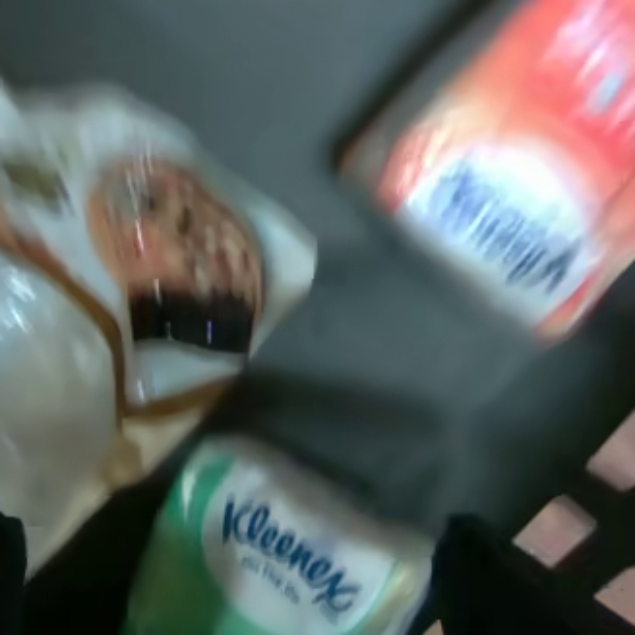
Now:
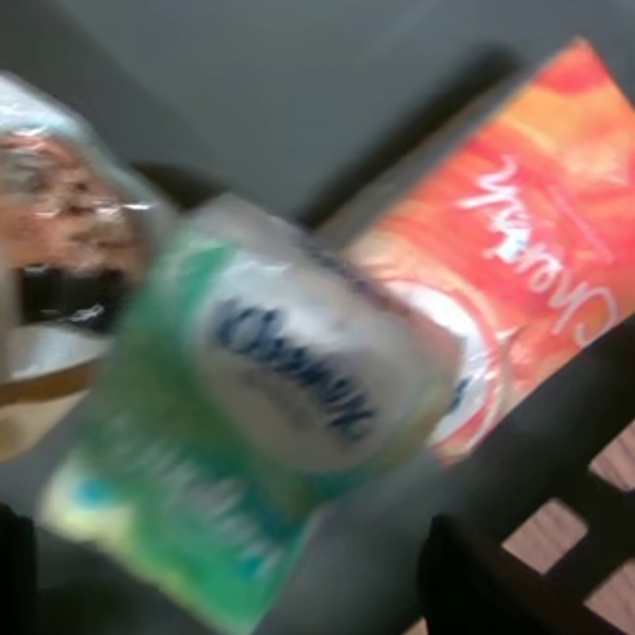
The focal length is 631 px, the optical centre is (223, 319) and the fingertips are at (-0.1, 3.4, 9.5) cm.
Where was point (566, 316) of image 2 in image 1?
out of view
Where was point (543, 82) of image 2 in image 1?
out of view
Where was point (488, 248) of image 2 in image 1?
[575, 103]
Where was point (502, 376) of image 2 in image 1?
[604, 244]
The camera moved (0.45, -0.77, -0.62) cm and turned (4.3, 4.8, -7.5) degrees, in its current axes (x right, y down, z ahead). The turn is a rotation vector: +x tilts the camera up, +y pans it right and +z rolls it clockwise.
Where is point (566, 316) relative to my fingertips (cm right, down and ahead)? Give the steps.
In image 1: out of view, so can't triangulate
Depth: about 12.4 cm
Right of the camera = (x - centre x) * depth / focal length = (566 - 223) * 12.4 / 631 = 6.7 cm
Down from the camera = (y - centre y) * depth / focal length = (316 - 319) * 12.4 / 631 = -0.1 cm
From the fingertips = (right, down, depth) - fingertips = (6.7, -0.1, 12.4) - (-0.1, 3.4, 9.5) = (6.8, -3.5, 2.9) cm
Between the fingers? no
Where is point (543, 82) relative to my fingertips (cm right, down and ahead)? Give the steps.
In image 1: out of view, so can't triangulate
Depth: about 12.0 cm
Right of the camera = (x - centre x) * depth / focal length = (543 - 223) * 12.0 / 631 = 6.1 cm
Down from the camera = (y - centre y) * depth / focal length = (82 - 319) * 12.0 / 631 = -4.5 cm
From the fingertips = (right, down, depth) - fingertips = (6.1, -4.5, 12.0) - (-0.1, 3.4, 9.5) = (6.2, -7.9, 2.5) cm
Between the fingers? no
